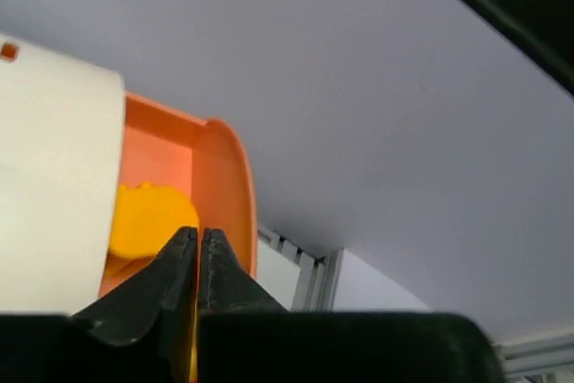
1. What lateral correction lines the TCP up with the drawer at (224, 181)? Measure in m.
0.009 m right
2. how far forward along the tool axis is the drawer at (224, 181) relative to the finger tips
Measure in m.
Approximately 0.098 m
